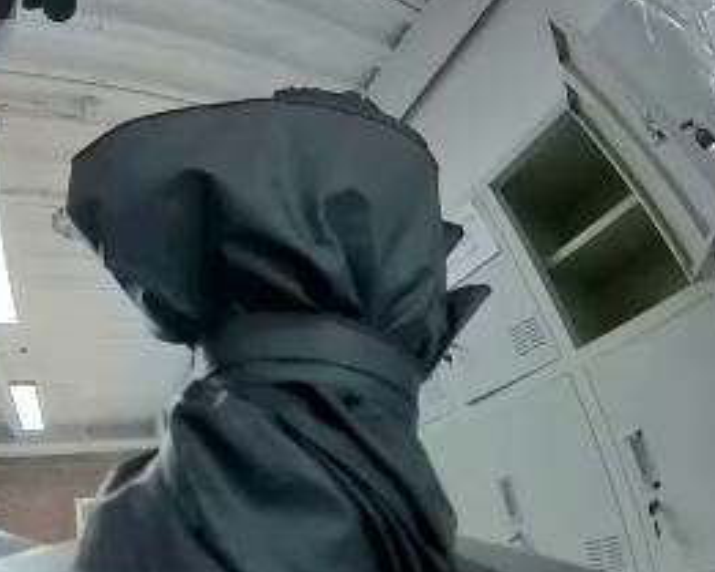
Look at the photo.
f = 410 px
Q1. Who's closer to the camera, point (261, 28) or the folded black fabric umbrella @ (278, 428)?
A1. The folded black fabric umbrella @ (278, 428)

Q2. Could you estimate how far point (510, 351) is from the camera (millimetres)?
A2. Approx. 881 millimetres

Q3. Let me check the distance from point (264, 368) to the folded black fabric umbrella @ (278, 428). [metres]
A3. Approx. 0.014 metres

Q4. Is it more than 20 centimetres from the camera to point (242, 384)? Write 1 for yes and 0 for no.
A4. 0

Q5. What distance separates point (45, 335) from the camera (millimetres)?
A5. Approx. 2461 millimetres

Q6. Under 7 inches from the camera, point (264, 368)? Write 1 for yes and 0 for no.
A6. 1

